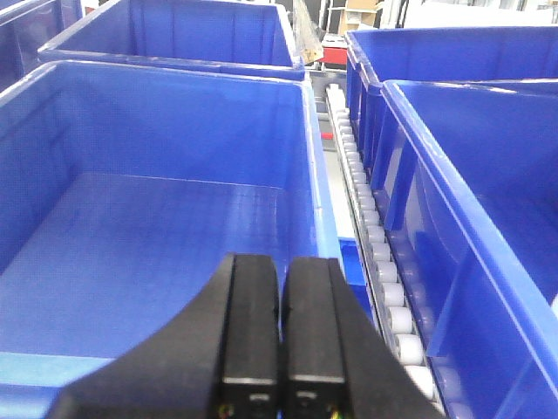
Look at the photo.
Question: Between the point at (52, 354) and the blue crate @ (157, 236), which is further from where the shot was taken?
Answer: The blue crate @ (157, 236)

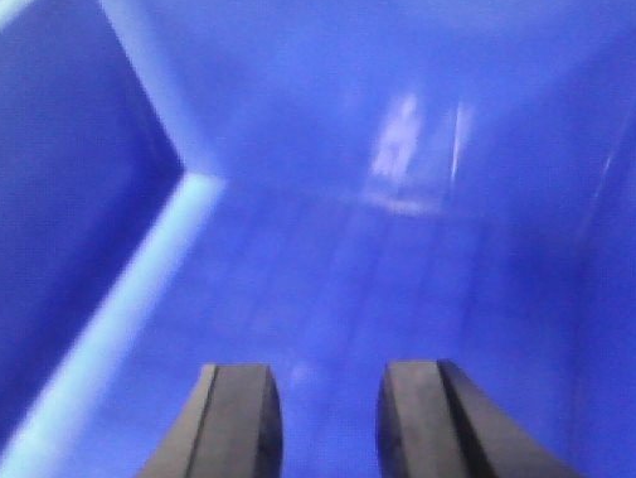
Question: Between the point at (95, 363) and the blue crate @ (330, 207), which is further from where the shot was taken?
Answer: The blue crate @ (330, 207)

